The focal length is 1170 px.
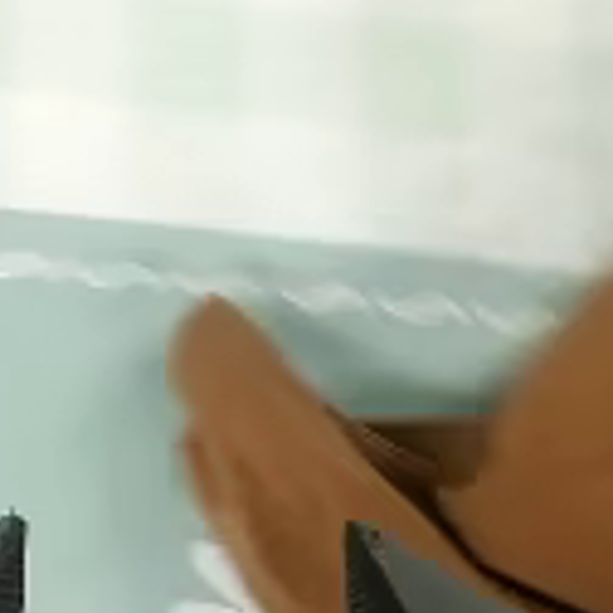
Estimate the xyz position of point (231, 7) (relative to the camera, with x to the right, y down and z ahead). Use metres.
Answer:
(-0.026, -0.101, 0.402)

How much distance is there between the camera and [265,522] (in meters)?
0.360

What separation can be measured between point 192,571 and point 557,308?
6.04 inches

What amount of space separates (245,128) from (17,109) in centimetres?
7.6

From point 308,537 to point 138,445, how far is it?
0.063 m

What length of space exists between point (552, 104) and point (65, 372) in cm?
19.2

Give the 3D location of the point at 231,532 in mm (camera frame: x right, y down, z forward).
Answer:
(-24, 72, 366)

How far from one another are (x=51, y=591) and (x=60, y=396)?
0.062m

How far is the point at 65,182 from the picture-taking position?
0.382 m

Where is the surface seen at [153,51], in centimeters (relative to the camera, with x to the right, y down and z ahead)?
(-5.1, -8.6, 39.5)

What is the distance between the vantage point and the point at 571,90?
0.423 meters

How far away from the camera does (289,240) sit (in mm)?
394

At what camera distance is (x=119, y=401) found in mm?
375

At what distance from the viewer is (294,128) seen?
0.400 metres

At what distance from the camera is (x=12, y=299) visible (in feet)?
1.223

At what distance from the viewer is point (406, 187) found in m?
0.405

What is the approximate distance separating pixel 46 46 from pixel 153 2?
1.54 inches

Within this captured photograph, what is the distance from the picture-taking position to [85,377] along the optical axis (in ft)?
1.225
